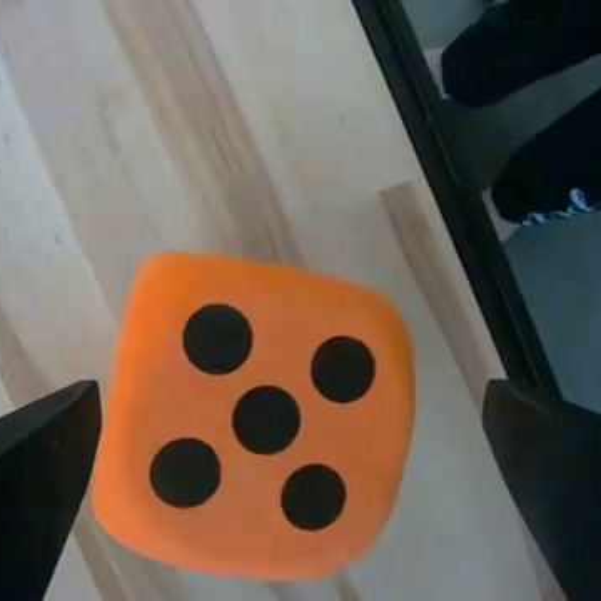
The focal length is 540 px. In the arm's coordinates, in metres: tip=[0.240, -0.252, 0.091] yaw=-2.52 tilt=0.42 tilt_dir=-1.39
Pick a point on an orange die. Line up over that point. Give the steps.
Orange die: at (259, 419)
Where the gripper would land: (271, 386)
Offset right in the image ≈ -0.003 m
Offset up in the image ≈ -0.008 m
Image right, in the arm's axes = (cos(yaw), sin(yaw)) = (cos(-2.52), sin(-2.52)) = (-0.813, -0.582)
Image up, in the arm's axes = (-sin(yaw), cos(yaw)) = (0.582, -0.813)
Move = offset right × image right + offset up × image up = -0.003 × (-0.813, -0.582) + (-0.008) × (0.582, -0.813) = (-0.002, 0.008) m
Goal = tip + move = (0.240, -0.252) + (-0.002, 0.008) = (0.238, -0.244) m
Distance to move = √((-0.002)² + 0.008²) = 0.008 m
Lined up before the move (within 0.02 m)? 0.008 < 0.02, so yes
